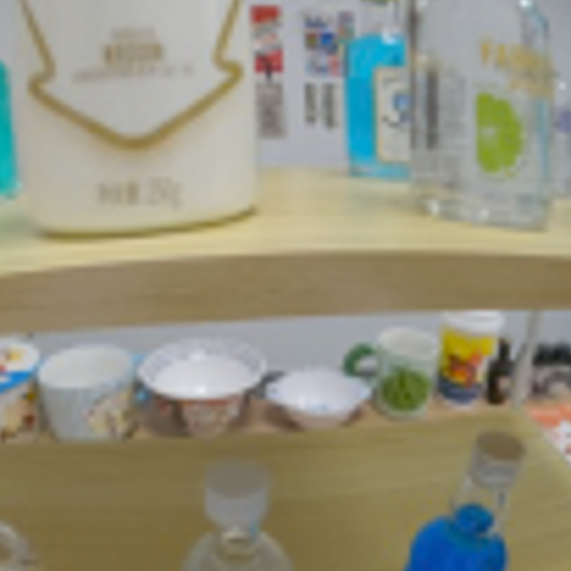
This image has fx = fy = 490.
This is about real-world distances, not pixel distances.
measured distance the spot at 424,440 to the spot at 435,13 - 275 mm.
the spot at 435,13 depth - 95 mm.
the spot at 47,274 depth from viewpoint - 68 mm.
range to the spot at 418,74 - 106 mm.
